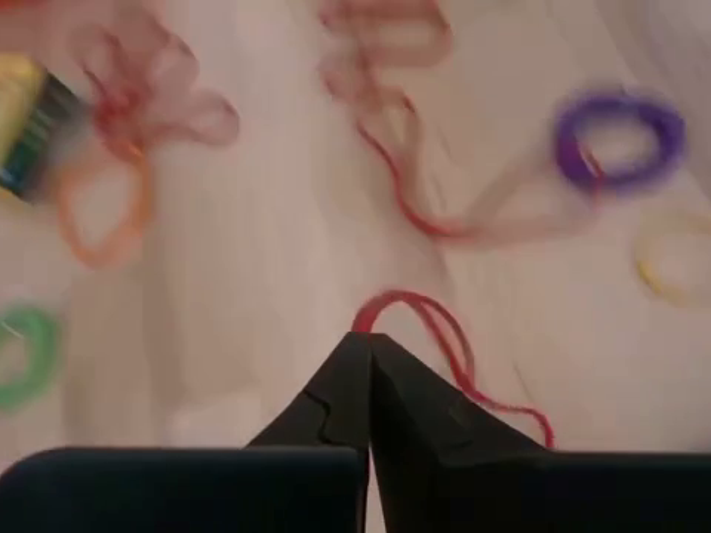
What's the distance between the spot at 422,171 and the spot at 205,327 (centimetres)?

approximately 13 centimetres

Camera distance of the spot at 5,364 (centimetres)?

approximately 22 centimetres

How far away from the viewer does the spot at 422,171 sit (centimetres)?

approximately 23 centimetres

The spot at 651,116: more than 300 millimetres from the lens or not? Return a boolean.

false

